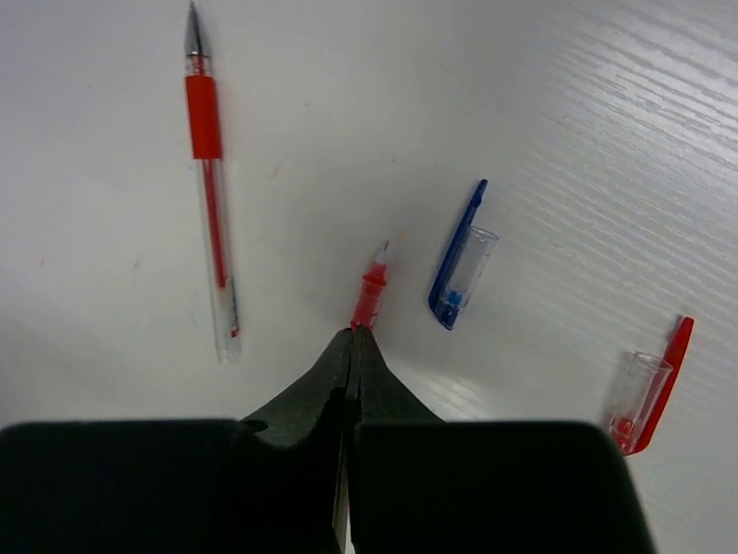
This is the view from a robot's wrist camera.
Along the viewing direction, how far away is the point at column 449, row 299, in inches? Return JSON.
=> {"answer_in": 6.3}
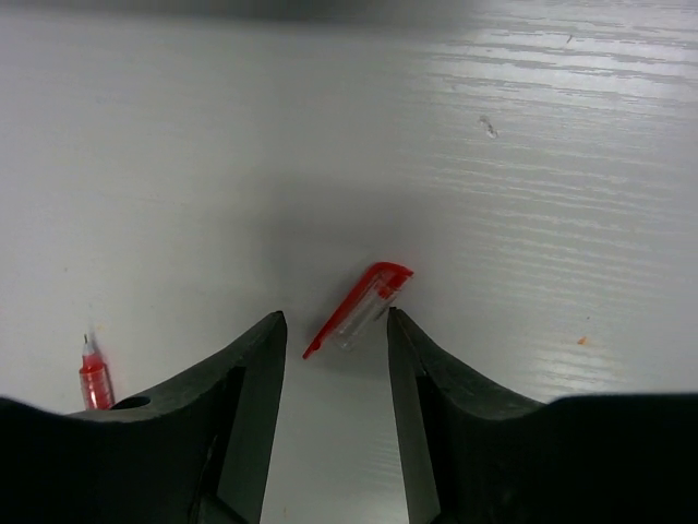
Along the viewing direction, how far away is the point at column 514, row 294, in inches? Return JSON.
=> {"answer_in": 5.5}
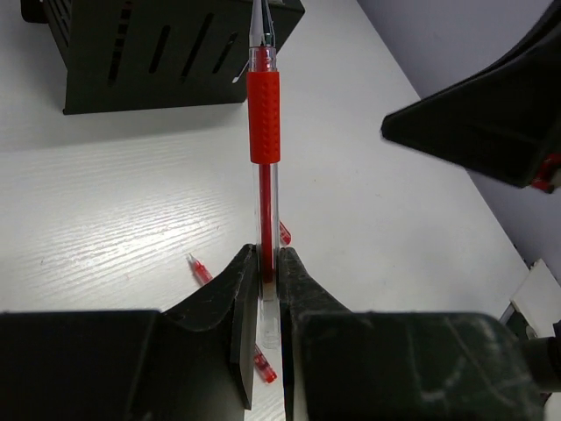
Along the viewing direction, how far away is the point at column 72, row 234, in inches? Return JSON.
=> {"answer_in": 9.7}
